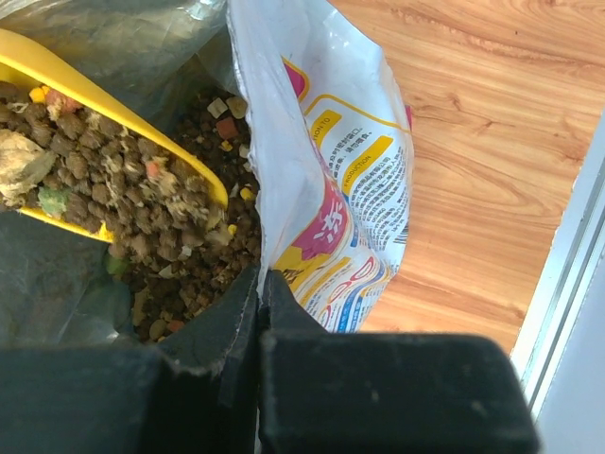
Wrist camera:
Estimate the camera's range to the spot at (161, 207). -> The spot at (161, 207) has a depth from the camera of 158 millimeters.
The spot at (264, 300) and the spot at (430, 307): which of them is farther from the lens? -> Of the spot at (264, 300) and the spot at (430, 307), the more remote from the camera is the spot at (430, 307).
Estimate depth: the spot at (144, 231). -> From the lens, the spot at (144, 231) is about 156 millimeters away.
